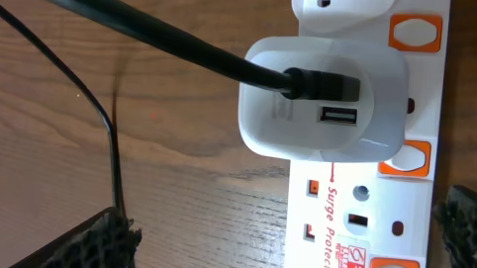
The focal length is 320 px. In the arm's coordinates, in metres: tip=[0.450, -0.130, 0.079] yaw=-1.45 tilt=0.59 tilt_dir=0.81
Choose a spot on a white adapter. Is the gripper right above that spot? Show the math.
White adapter: at (310, 130)
Where the gripper would land: (325, 182)
Error right in the image ≈ 0.002 m
Error up in the image ≈ 0.027 m
Image right, in the arm's axes = (cos(yaw), sin(yaw)) = (cos(-1.45), sin(-1.45)) = (0.121, -0.993)
Image up, in the arm's axes = (-sin(yaw), cos(yaw)) = (0.993, 0.121)
Move = error right * image right + error up * image up = 0.002 * (0.121, -0.993) + 0.027 * (0.993, 0.121) = (0.027, 0.001) m
Goal = tip + move = (0.450, -0.130) + (0.027, 0.001) = (0.477, -0.129) m
Length of the move = sqrt(0.027^2 + 0.001^2) = 0.027 m
Lined up (within 0.02 m)? 0.027 >= 0.02, so no
